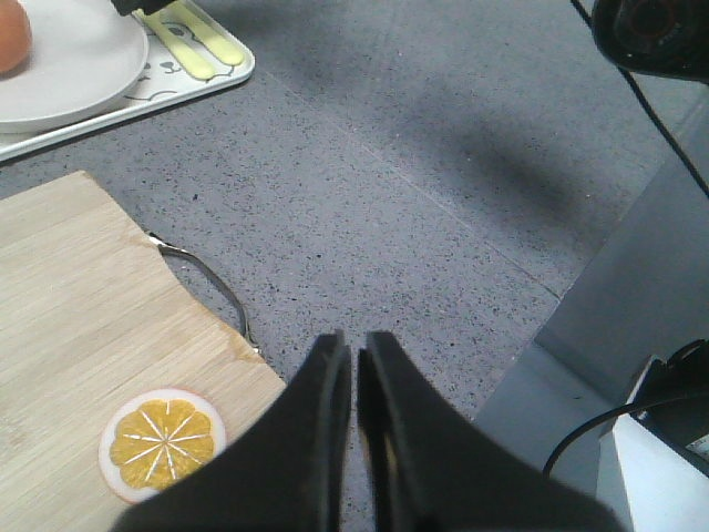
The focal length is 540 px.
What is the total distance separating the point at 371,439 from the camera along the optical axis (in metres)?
0.103

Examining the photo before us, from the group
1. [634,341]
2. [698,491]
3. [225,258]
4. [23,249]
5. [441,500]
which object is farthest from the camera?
[634,341]

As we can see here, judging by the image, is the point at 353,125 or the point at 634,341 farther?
the point at 634,341

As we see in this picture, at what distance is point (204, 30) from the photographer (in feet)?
1.691

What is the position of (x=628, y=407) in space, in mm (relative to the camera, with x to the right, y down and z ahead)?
(244, 148, 490)

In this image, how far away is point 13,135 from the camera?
385 mm

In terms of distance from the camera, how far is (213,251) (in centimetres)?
37.1

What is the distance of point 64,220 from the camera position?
339 mm

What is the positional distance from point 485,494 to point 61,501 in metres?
0.250

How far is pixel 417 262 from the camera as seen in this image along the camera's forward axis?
41.1 cm

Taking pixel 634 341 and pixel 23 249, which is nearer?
pixel 23 249

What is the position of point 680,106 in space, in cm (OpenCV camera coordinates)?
(40.6, -16.8, 68.4)

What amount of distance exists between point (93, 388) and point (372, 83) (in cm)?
38.8

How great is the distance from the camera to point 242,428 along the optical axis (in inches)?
11.21

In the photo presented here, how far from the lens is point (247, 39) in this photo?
545 millimetres

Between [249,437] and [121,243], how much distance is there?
0.963 feet

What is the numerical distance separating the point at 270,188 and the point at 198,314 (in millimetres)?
134

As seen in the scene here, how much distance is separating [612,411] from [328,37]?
0.462 meters

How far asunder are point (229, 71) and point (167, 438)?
0.340 metres

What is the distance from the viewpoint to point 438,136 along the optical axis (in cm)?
51.9

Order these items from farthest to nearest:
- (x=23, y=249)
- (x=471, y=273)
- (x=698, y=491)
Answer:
1. (x=698, y=491)
2. (x=471, y=273)
3. (x=23, y=249)

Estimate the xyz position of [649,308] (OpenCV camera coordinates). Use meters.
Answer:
(0.587, 0.134, 1.093)

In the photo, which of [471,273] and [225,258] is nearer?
[225,258]
